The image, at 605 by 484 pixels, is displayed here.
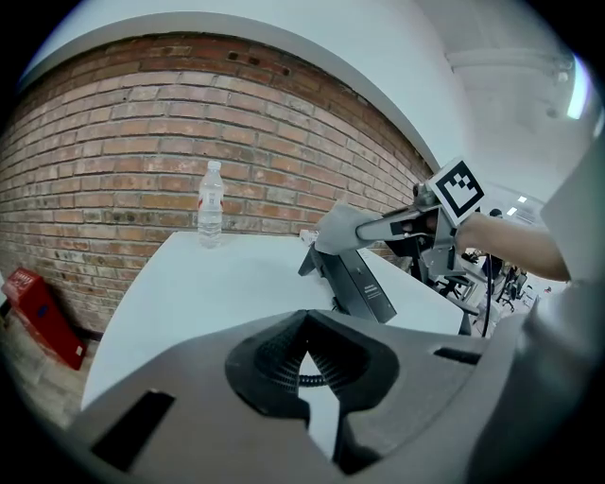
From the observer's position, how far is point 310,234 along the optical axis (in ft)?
1.88

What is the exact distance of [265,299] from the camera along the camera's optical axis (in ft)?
0.82

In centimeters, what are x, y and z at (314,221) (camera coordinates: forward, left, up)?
(62.9, -4.5, 8.8)

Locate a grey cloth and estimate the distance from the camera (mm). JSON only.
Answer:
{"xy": [339, 227], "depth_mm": 249}

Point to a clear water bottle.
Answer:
[210,204]

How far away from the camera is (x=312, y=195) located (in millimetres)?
575

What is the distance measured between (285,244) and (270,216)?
12.3 centimetres

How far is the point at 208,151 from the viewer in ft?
1.16

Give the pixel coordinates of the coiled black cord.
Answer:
[307,380]

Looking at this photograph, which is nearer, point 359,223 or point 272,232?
point 359,223

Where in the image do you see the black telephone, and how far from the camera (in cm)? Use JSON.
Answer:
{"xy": [357, 281], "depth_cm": 25.8}

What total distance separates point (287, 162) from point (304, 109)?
0.722ft

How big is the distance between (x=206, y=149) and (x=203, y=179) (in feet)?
0.51

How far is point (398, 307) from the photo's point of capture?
0.956 feet

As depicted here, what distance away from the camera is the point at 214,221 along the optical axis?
334mm

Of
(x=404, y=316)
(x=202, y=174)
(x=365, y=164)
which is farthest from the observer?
(x=365, y=164)

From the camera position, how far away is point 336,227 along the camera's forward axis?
0.828ft

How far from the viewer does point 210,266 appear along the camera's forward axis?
0.29 m

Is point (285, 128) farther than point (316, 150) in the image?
No

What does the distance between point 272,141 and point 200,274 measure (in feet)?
1.51

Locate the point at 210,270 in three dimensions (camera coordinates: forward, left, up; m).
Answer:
(0.278, 0.206, -0.065)
